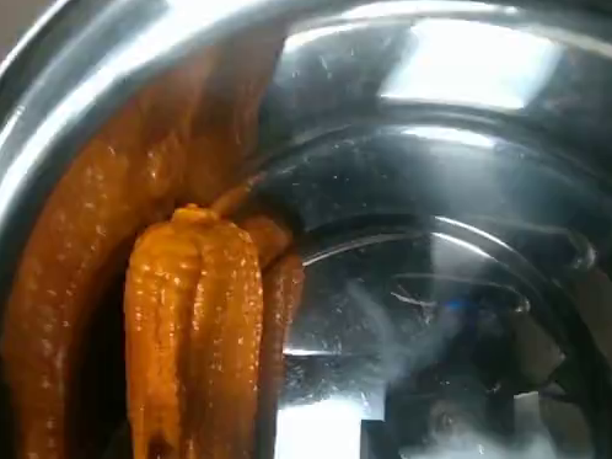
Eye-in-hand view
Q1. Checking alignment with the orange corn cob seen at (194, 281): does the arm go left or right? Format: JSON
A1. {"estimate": "left"}

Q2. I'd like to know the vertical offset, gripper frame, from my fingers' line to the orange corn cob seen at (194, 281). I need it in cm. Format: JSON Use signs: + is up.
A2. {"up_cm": 5.3}

